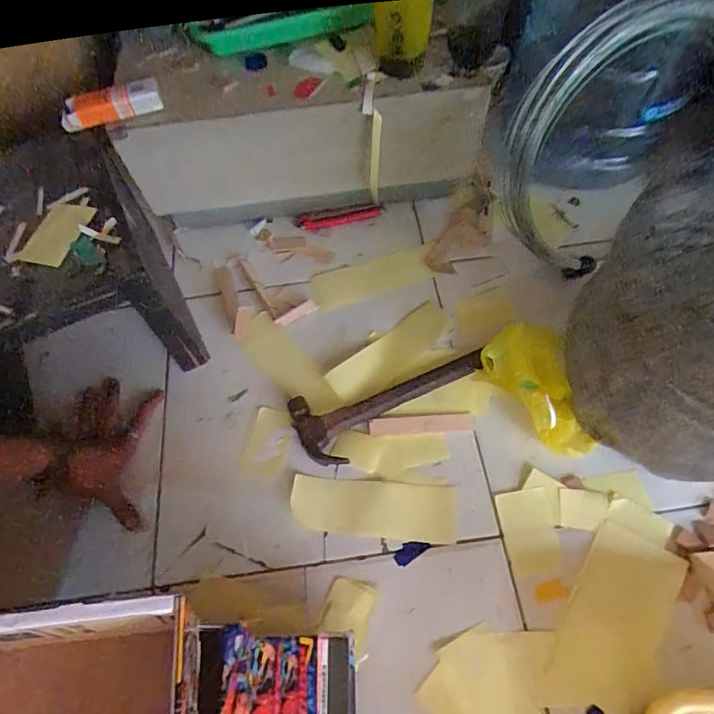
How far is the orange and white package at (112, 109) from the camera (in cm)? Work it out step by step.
Opposite edges: (60, 119), (159, 94)
Real size ≈ 13.0 cm
Apparent size = √((159 − 60)² + (119 − 94)²) = 102 px
Focal length ≈ 480 px
Depth = focal length × real size ÷ apparent size = 480 × 13.0 ÷ 102 = 61.2 cm
